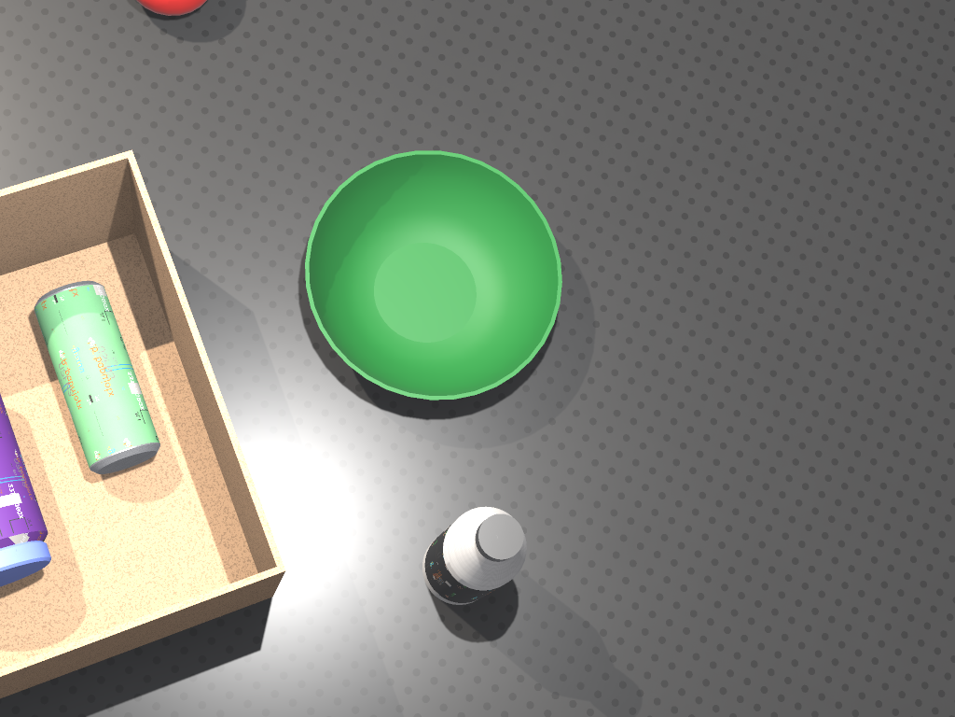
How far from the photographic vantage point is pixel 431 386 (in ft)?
4.198

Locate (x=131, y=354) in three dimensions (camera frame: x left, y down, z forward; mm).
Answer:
(259, -3, 1276)

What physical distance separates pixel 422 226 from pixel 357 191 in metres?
0.066

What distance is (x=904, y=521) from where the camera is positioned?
4.428ft

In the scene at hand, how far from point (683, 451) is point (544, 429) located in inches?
4.40

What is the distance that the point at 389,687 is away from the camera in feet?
4.111

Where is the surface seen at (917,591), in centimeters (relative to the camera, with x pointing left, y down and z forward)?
(-34.6, 18.3, 133.8)

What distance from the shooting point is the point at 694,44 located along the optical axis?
4.649 ft

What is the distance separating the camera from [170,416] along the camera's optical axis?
1270 millimetres

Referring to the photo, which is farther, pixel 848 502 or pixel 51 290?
pixel 848 502

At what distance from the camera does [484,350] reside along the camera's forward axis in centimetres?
131.0

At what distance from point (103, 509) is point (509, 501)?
304 millimetres

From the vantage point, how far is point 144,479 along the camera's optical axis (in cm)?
125.6

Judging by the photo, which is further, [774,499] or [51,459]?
[774,499]

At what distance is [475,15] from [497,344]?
28.2 cm

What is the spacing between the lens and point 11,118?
1.306 meters
